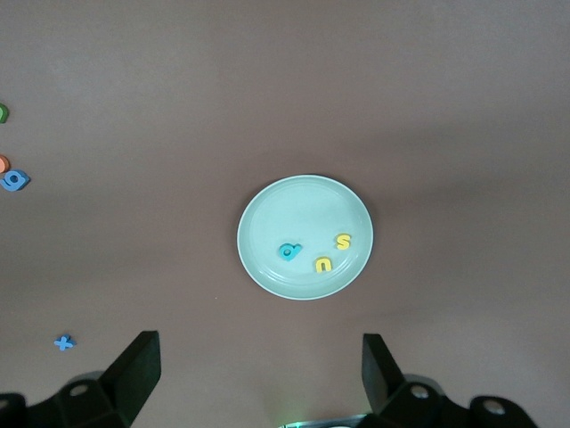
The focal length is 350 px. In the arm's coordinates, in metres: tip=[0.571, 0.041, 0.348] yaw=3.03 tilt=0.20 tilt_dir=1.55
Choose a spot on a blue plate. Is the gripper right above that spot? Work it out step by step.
Blue plate: pixel (305, 227)
Where the gripper would land: (272, 185)
Gap right in the picture ~ 0.049 m
Gap up in the picture ~ -0.071 m
Picture right, in the arm's axes = (cos(yaw), sin(yaw)) = (cos(3.03), sin(3.03)) = (-0.994, 0.111)
Picture up, in the arm's axes = (-sin(yaw), cos(yaw)) = (-0.111, -0.994)
Move = gap right * picture right + gap up * picture up = 0.049 * (-0.994, 0.111) + (-0.071) * (-0.111, -0.994) = (-0.041, 0.076) m
Goal = tip + move = (0.571, 0.041) + (-0.041, 0.076) = (0.530, 0.117) m
Distance to move = sqrt((-0.041)**2 + 0.076**2) = 0.086 m
Lined up (within 0.02 m)? 0.086 >= 0.02, so no
